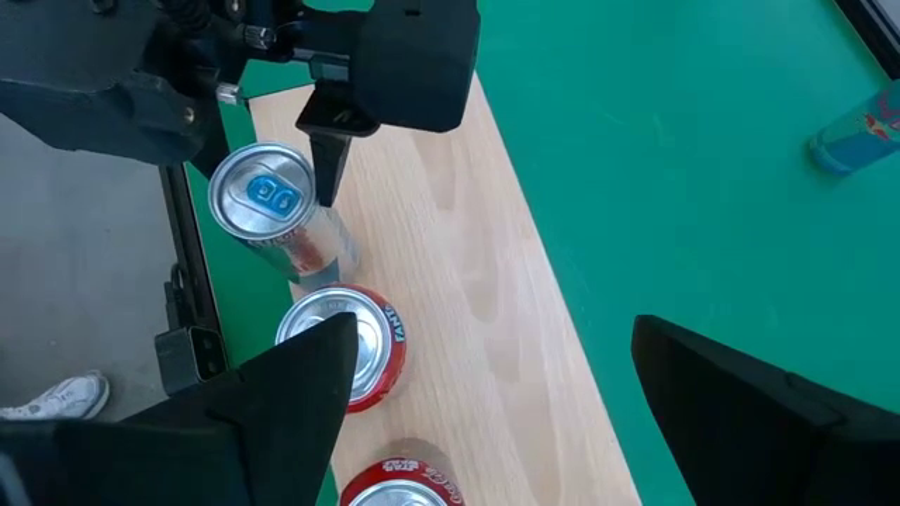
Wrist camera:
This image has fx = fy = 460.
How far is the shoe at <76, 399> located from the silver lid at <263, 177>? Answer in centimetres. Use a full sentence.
The actual distance between the shoe at <76, 399> and the silver lid at <263, 177> is close to 110.4 cm.
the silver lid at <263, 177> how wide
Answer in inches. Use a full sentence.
A gripper closing on the silver lid at <263, 177> needs an opening of about 1.9 in.
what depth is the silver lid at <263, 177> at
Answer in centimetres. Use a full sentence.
Measured from the camera, the silver lid at <263, 177> is 22.3 cm away.
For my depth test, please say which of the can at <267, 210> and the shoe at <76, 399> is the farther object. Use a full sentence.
Of the can at <267, 210> and the shoe at <76, 399>, the more distant from the viewpoint is the shoe.
